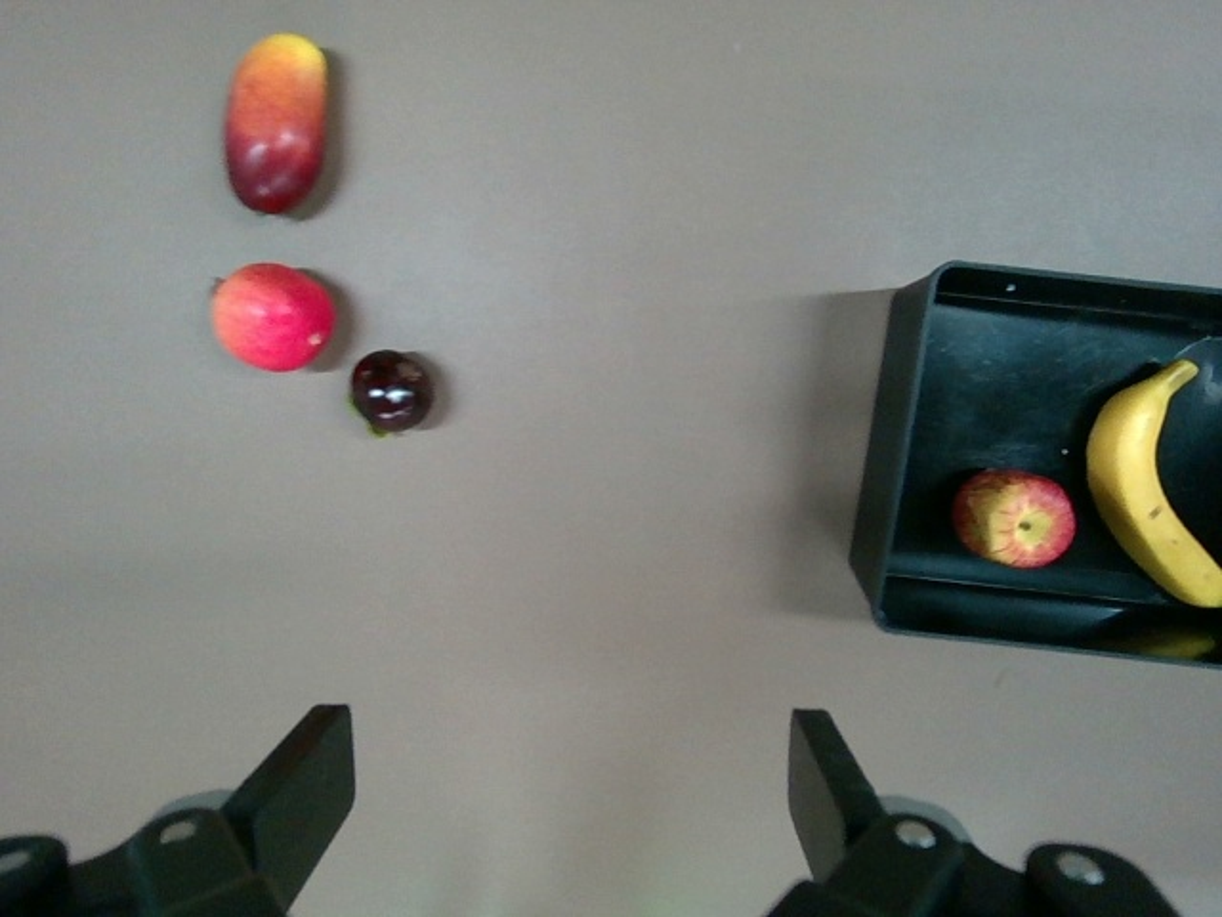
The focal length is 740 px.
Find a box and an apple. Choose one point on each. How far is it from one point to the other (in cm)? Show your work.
Box: at (896, 459), depth ≈ 48.4 cm
Apple: at (1014, 520), depth ≈ 50.9 cm
Difference in the image plane ≈ 10.1 cm
Depth difference = 50.9 - 48.4 = 2.5 cm
Total distance = √(difference in the image plane² + depth difference²) = √(10.1² + 2.5²) = 10.4 cm
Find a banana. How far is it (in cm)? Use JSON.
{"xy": [1146, 493], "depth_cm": 52.8}
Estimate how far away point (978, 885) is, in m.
0.10
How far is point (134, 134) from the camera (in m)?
0.55
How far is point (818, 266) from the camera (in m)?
0.55
